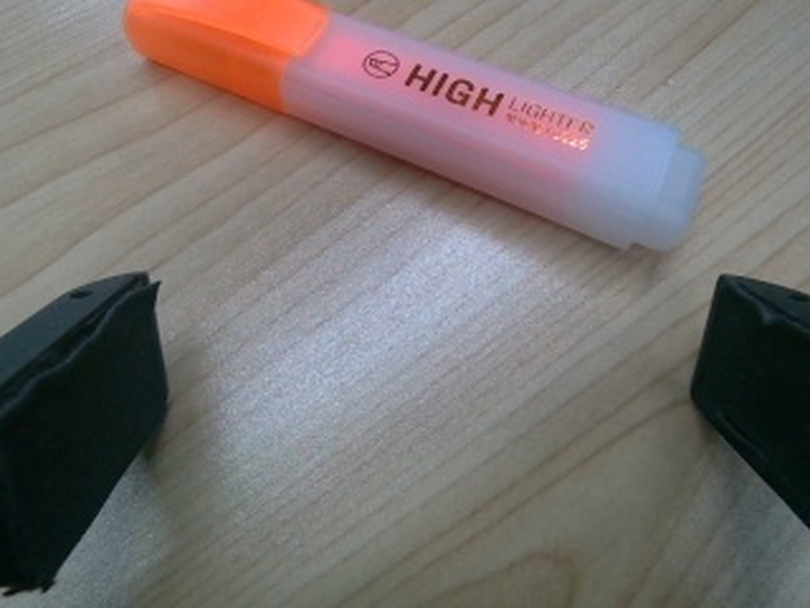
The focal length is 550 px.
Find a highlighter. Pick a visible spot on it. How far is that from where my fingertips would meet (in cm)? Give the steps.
Where the fingertips would meet: at (444, 335), depth ≈ 11.2 cm
Highlighter: at (578, 160), depth ≈ 9.8 cm
Ahead = object depth - fingertip depth = 9.8 - 11.2 = -1.4 cm
Right of the fingertips ≈ 2.3 cm
Down from the fingertips ≈ -3.2 cm
Distance = √(ahead² + right² + down²) = √((-1.4)² + 2.3² + (-3.2)²) = 4.2 cm
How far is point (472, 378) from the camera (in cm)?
9.7
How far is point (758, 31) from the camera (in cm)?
13.1
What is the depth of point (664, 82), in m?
0.124
